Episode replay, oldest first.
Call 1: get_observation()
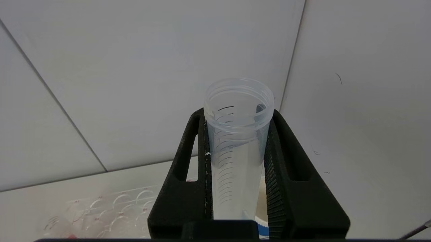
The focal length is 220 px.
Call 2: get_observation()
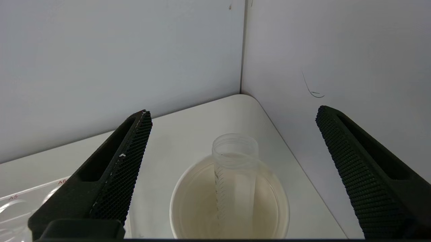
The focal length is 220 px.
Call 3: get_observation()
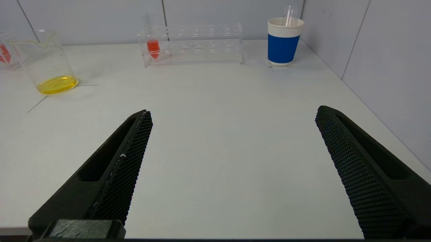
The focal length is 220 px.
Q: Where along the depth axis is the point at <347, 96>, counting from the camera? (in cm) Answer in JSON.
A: {"estimate_cm": 39.8}
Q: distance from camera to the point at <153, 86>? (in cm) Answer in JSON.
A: {"estimate_cm": 44.4}
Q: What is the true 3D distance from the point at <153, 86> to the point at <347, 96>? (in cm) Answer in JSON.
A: {"estimate_cm": 37.0}
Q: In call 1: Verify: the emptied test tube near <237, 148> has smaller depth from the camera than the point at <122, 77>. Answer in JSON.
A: {"estimate": true}
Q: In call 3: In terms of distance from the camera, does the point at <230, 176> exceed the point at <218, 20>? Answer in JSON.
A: {"estimate": false}
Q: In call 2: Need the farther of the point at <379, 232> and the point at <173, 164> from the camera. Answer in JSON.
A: {"estimate": "point at <173, 164>"}
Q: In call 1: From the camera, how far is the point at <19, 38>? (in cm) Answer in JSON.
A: {"estimate_cm": 27.3}
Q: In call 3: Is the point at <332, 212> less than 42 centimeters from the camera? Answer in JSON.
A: {"estimate": true}
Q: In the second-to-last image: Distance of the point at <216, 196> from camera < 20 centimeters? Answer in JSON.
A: {"estimate": true}
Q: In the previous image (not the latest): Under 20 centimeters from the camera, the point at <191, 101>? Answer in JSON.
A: {"estimate": false}
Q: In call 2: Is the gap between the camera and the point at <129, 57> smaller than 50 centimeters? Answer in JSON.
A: {"estimate": true}
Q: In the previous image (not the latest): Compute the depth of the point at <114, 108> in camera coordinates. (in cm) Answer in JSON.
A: {"estimate_cm": 28.5}
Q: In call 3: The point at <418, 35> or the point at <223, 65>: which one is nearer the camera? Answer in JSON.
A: {"estimate": "point at <418, 35>"}
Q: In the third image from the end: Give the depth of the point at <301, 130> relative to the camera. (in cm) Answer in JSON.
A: {"estimate_cm": 41.2}
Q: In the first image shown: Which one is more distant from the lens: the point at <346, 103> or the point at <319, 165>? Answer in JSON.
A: {"estimate": "point at <319, 165>"}
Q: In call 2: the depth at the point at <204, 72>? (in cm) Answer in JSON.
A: {"estimate_cm": 29.7}
